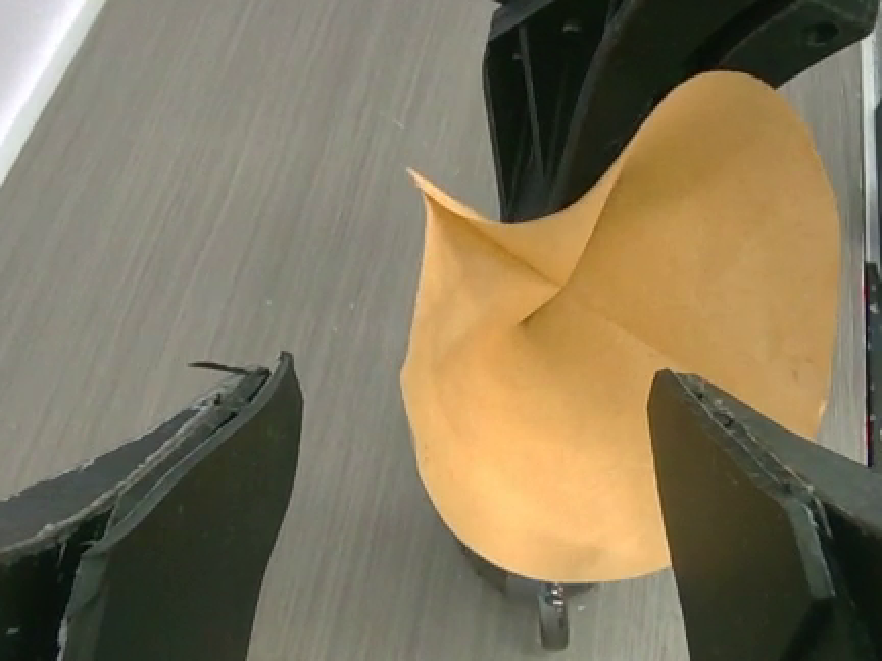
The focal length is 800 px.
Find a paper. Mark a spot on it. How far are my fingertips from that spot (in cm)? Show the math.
Where the fingertips would meet: at (473, 388), depth ≈ 14.9 cm
Paper: at (697, 260), depth ≈ 18.5 cm
Ahead = object depth − fingertip depth = 18.5 − 14.9 = 3.6 cm
Right of the fingertips ≈ 5.1 cm
Down from the fingertips ≈ -2.5 cm
Distance = √(ahead² + right² + down²) = √(3.6² + 5.1² + (-2.5)²) = 6.7 cm
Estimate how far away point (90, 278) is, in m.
0.63
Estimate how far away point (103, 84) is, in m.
0.72
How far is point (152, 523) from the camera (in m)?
0.09
